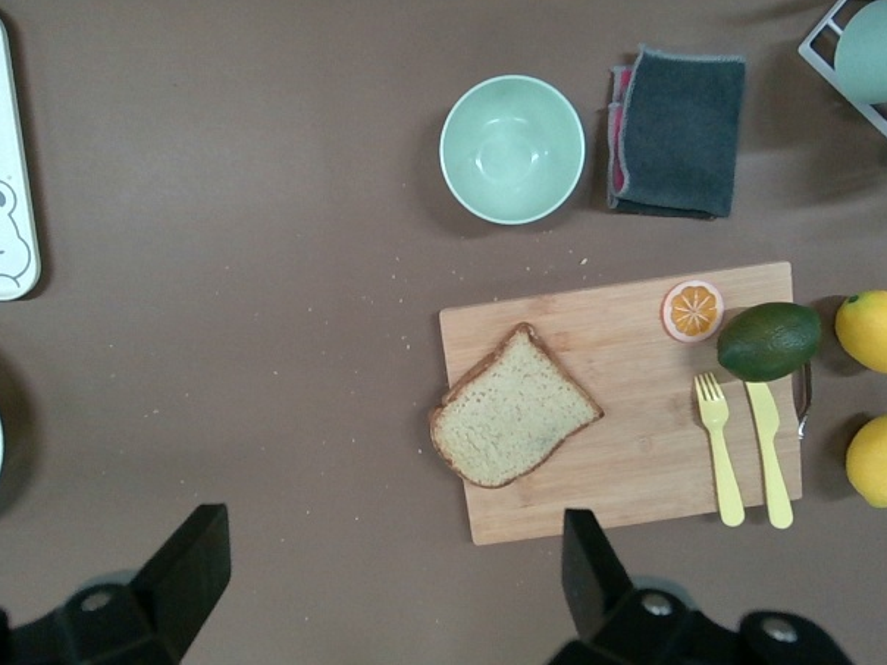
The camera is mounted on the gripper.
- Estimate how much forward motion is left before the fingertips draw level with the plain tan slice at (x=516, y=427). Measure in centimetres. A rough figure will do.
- 36 centimetres.
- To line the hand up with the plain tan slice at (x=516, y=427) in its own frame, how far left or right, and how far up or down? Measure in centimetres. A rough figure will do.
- 9 centimetres to the right, then 9 centimetres down.
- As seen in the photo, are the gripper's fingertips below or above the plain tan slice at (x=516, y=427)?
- Below.
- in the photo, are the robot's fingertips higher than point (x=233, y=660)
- Yes.
